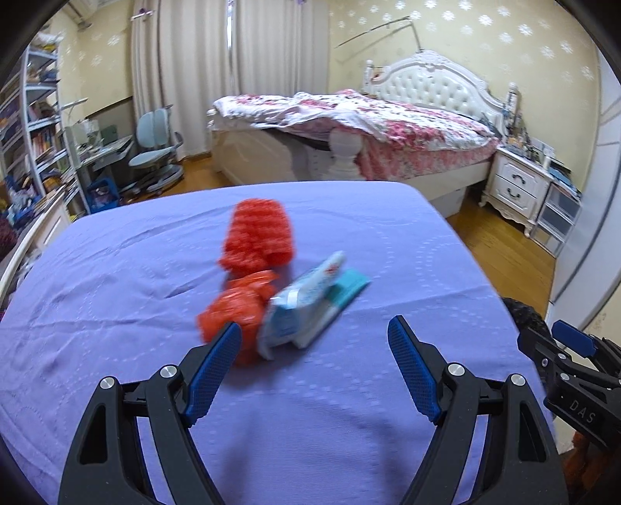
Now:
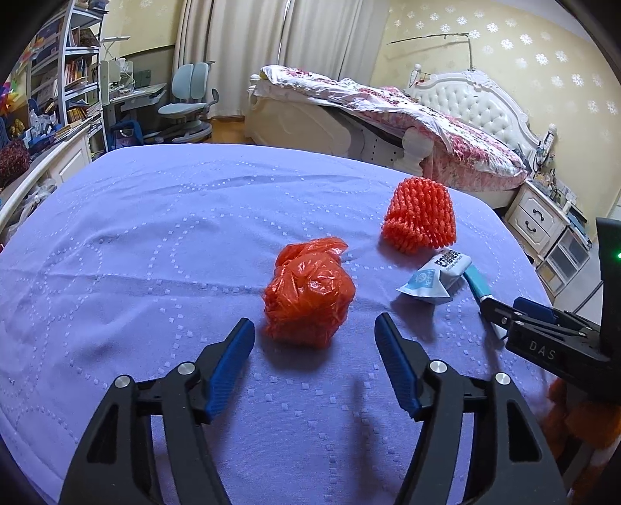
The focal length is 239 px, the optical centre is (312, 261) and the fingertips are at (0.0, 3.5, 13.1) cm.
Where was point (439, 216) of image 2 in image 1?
[267, 235]
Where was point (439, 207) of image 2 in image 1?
[266, 226]
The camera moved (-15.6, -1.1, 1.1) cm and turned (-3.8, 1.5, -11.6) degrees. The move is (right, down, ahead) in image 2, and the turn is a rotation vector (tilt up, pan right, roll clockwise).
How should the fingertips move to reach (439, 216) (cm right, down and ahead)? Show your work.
Match in image 1: (267, 235)
Lens distortion: too large to triangulate
Depth ~ 18.9 cm
Right of the camera ~ 11.3 cm
Down from the camera ~ -4.1 cm
From the fingertips = (right, down, depth) - fingertips = (11.3, -4.1, 18.9) - (0.0, 3.5, 13.1) = (11.3, -7.6, 5.8) cm
Would closing now pinch that exact spot? no
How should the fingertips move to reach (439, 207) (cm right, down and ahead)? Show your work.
Match in image 1: (266, 226)
Lens distortion: too large to triangulate
Depth ~ 19.0 cm
Right of the camera ~ 11.5 cm
Down from the camera ~ -4.9 cm
From the fingertips = (right, down, depth) - fingertips = (11.5, -4.9, 19.0) - (0.0, 3.5, 13.1) = (11.5, -8.4, 5.9) cm
Would closing now pinch that exact spot? no
